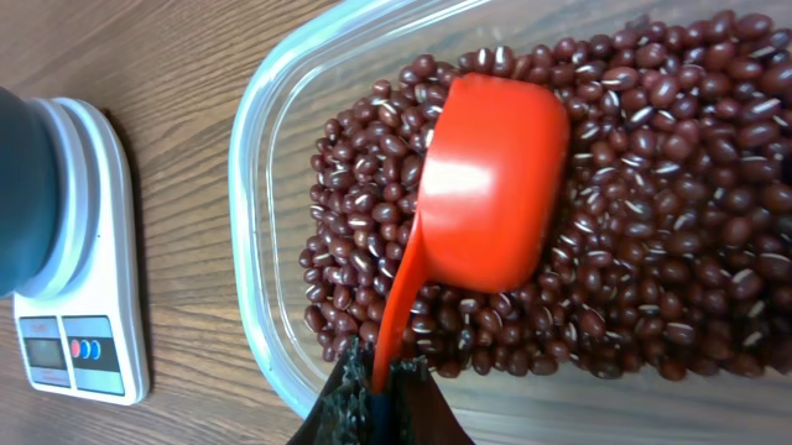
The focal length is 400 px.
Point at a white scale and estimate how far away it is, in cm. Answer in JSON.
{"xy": [76, 303], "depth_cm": 27.7}
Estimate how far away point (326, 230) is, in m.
0.128
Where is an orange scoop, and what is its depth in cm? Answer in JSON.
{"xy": [496, 155], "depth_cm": 9.5}
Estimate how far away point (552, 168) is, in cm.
9.7
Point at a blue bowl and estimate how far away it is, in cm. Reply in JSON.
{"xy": [29, 172], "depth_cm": 23.1}
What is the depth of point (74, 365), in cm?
28.8
